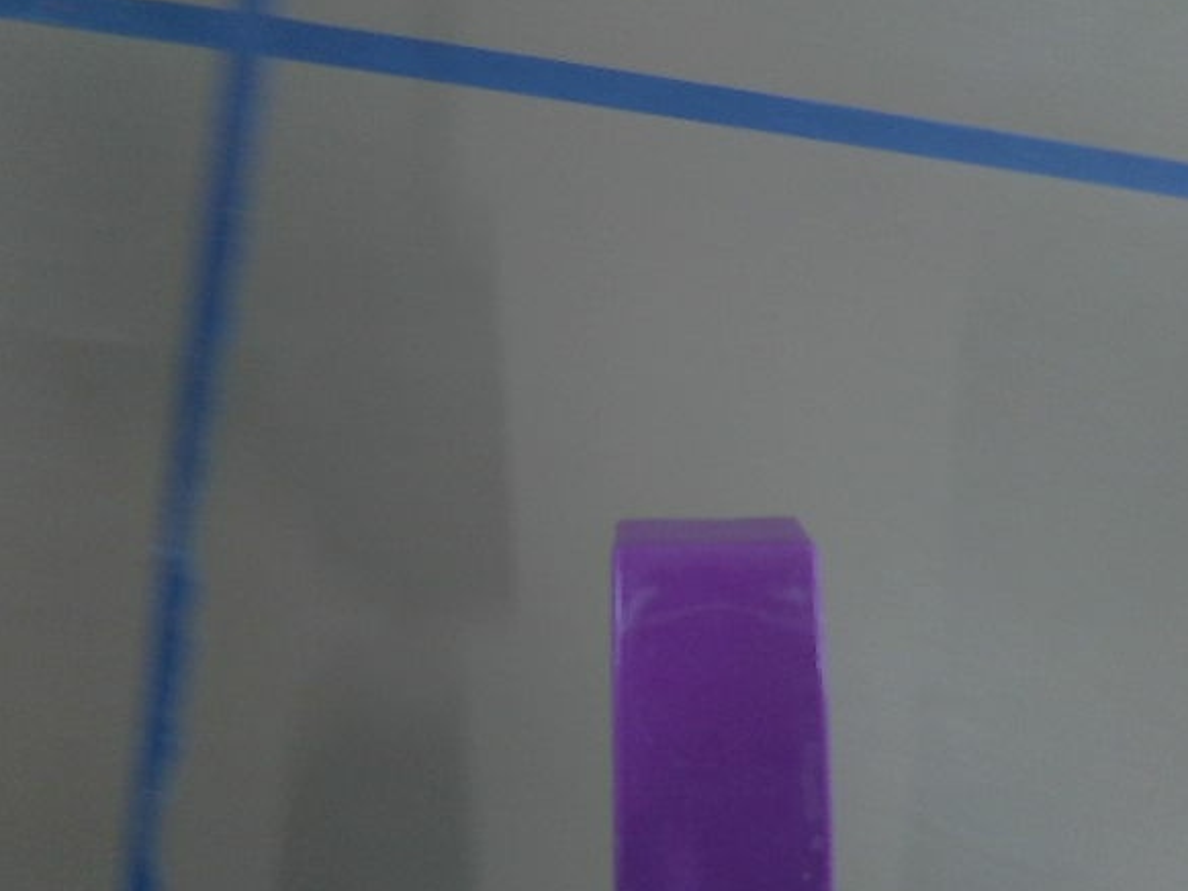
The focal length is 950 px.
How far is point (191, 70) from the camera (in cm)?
24.3
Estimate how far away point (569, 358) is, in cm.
26.2
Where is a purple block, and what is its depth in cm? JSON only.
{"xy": [718, 657], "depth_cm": 13.4}
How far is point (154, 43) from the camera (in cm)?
24.1
